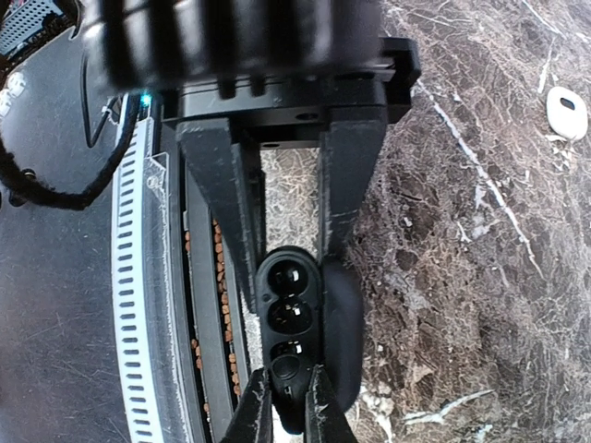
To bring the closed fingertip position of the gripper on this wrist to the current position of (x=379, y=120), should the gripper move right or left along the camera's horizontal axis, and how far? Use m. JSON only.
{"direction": "right", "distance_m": 0.030}

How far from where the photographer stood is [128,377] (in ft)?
0.776

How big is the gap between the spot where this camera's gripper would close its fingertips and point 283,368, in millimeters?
6

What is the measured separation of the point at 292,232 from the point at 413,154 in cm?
11.8

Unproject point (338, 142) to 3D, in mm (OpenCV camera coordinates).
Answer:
(16, -25, 97)

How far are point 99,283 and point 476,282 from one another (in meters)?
0.330

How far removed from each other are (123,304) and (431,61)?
1.224 feet

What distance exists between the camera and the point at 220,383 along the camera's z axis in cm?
22.5

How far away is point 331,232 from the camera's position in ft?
0.352

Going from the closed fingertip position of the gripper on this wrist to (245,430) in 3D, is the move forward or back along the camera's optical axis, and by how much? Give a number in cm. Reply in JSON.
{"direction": "back", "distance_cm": 3.4}

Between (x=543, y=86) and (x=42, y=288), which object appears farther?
(x=42, y=288)

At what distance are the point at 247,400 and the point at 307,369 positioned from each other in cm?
2.9

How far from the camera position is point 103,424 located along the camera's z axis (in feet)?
0.746

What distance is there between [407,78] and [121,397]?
31.6 cm

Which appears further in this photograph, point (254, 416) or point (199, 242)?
point (199, 242)

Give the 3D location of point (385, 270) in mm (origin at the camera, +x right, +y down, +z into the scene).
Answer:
(73, 36, 223)

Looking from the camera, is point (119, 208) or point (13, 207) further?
point (13, 207)

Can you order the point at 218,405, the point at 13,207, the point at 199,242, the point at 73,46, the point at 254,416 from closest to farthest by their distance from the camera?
the point at 254,416
the point at 218,405
the point at 199,242
the point at 13,207
the point at 73,46

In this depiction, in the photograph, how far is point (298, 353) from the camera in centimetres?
10.6

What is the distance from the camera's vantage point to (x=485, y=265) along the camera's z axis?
0.207 meters

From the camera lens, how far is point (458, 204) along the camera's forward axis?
22.4 cm

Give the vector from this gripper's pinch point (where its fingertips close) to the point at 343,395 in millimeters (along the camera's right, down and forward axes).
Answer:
(19, 8, 3)

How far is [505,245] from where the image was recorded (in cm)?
20.7

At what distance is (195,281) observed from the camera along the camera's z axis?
0.828ft

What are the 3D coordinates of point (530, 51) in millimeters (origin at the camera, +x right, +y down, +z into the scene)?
(271, -190, 243)

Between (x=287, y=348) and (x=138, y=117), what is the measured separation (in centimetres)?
30.8

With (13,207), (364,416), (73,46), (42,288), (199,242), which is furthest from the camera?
(73,46)
